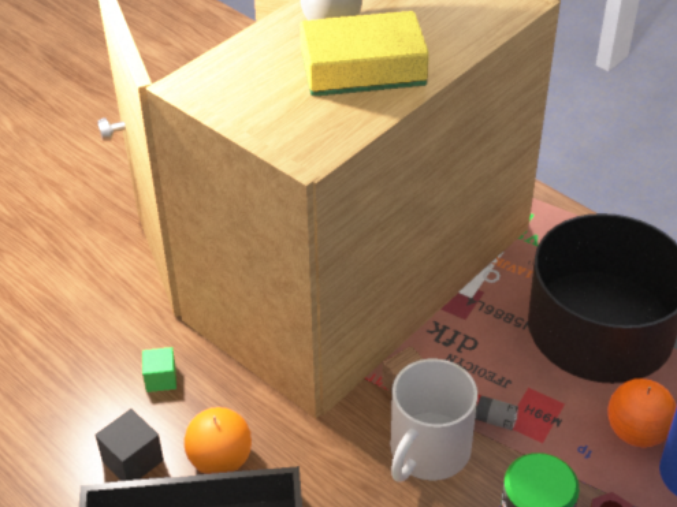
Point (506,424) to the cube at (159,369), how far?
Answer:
about 0.37 m
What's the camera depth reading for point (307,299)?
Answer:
about 1.10 m
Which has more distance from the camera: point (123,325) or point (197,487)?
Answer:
point (123,325)
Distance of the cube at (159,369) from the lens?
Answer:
about 1.23 m
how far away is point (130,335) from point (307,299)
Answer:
about 0.30 m
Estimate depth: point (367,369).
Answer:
about 1.26 m
